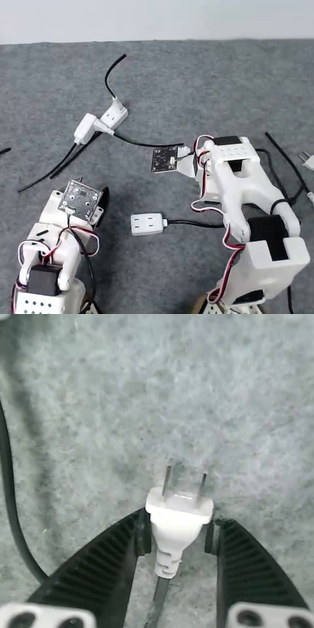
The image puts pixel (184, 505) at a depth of four inches.
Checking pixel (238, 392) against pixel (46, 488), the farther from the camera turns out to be pixel (46, 488).
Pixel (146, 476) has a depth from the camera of four inches.
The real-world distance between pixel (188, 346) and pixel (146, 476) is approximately two inches.
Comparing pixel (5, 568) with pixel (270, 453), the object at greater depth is pixel (5, 568).
